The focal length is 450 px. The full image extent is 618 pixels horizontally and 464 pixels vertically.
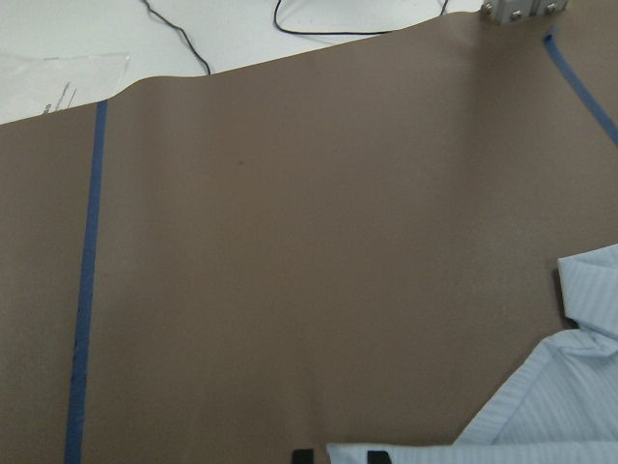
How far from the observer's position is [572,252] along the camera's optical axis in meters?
0.287

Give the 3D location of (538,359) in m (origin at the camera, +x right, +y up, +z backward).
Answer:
(0.129, -0.070, -0.254)

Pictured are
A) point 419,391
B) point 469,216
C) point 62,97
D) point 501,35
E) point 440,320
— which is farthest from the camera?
point 62,97

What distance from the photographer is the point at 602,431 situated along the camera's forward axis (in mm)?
230

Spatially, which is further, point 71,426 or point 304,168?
point 304,168

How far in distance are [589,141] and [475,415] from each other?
22.3 cm

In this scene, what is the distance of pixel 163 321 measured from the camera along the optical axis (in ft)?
0.964

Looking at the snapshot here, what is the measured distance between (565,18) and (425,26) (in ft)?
0.410

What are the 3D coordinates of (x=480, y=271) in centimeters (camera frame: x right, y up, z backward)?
(10.9, -2.3, -28.7)

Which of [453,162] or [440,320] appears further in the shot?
[453,162]

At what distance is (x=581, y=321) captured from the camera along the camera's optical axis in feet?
0.853

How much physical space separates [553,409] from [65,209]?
0.363 metres

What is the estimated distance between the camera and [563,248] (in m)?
0.289

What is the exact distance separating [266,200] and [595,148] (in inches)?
9.64

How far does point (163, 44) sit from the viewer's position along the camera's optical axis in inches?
25.18

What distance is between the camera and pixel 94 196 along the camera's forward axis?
14.15 inches

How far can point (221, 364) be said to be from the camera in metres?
0.274

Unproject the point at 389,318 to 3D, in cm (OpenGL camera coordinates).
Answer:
(4.9, -5.2, -27.7)

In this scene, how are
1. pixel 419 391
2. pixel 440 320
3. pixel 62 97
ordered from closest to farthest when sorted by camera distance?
pixel 419 391
pixel 440 320
pixel 62 97

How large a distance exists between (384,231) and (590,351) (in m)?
0.139

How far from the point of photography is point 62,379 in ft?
0.922

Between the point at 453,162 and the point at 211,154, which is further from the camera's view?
the point at 211,154

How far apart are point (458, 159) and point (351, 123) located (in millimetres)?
91
